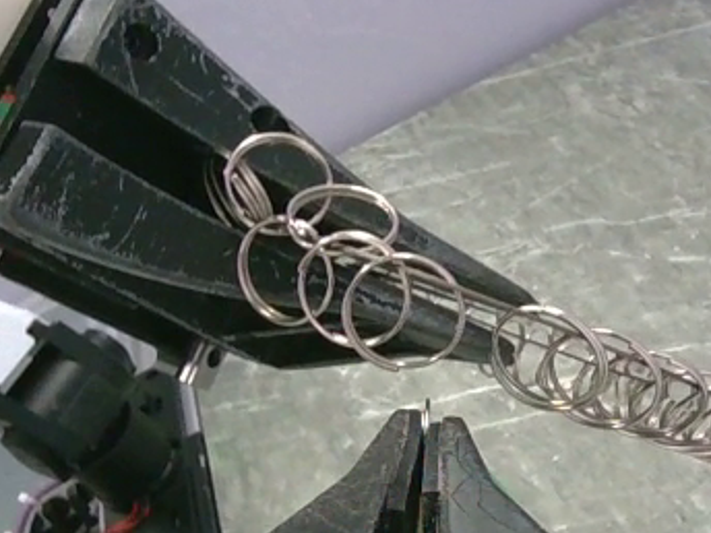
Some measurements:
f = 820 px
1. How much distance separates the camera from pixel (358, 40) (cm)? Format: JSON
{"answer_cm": 76.8}
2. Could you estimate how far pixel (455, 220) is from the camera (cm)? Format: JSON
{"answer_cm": 67.7}
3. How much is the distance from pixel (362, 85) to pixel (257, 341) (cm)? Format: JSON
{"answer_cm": 59.7}
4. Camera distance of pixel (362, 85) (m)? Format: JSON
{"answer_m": 0.796}
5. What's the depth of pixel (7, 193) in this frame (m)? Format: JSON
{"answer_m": 0.171}
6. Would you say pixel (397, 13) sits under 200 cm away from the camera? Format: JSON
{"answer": true}
